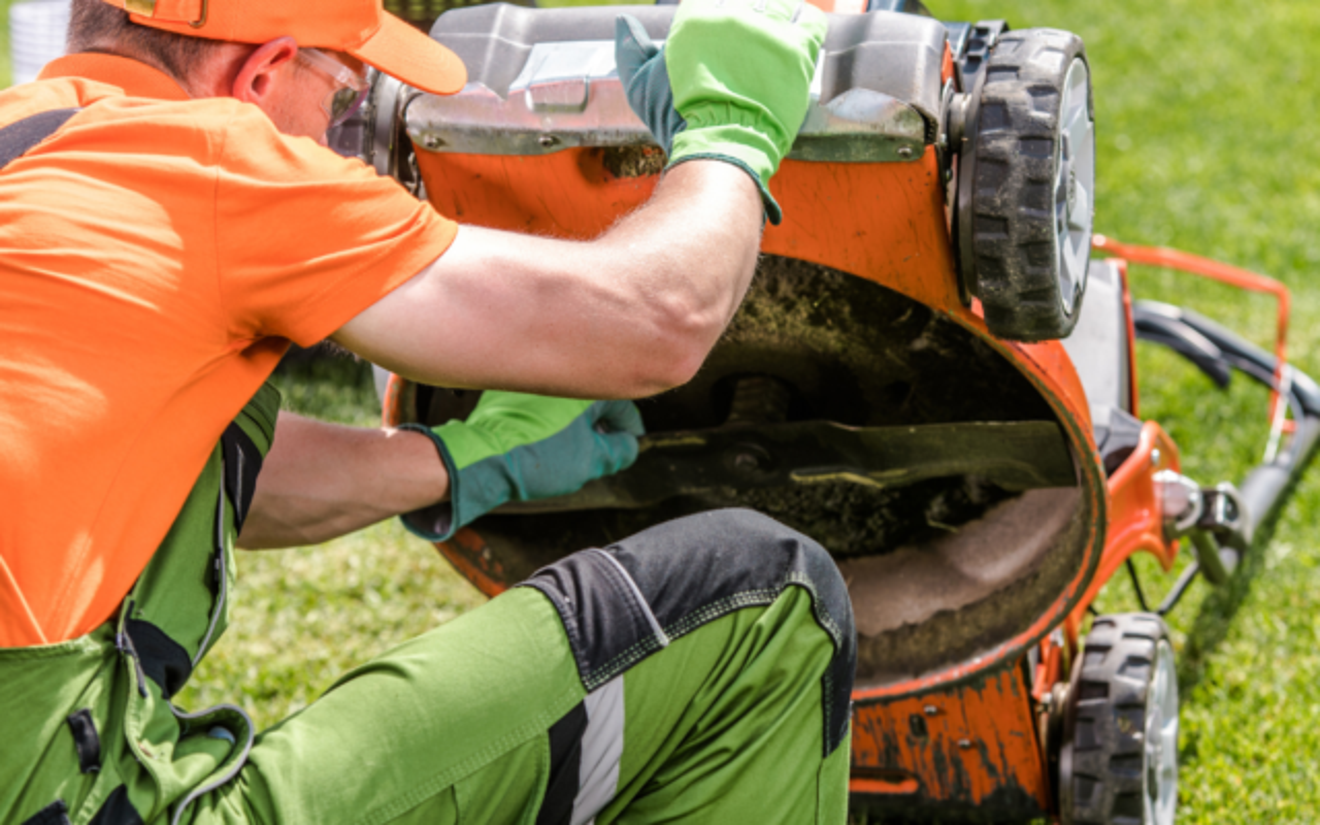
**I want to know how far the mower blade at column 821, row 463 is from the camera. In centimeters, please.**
Around 150.5 centimeters.

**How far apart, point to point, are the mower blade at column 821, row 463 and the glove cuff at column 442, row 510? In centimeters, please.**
My estimate is 27.7 centimeters.

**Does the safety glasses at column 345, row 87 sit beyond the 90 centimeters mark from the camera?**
Yep.

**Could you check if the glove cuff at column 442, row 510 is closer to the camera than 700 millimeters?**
Nope.

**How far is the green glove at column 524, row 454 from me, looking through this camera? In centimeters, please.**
It's about 149.8 centimeters away.

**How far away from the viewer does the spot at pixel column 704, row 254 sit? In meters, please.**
Somewhere near 1.194 meters.

